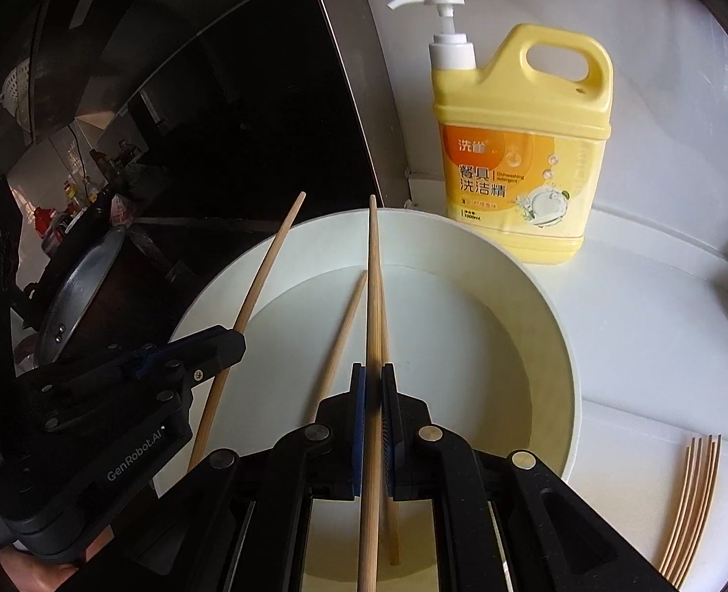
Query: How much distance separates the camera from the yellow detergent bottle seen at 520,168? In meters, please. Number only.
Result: 0.19
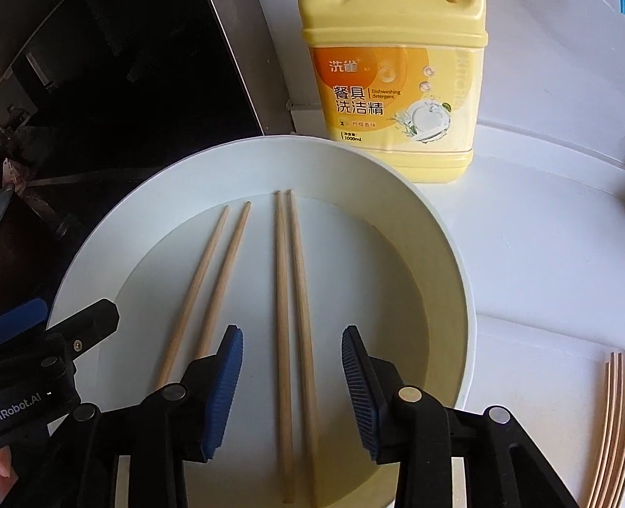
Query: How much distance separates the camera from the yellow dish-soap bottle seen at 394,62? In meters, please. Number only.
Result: 0.18
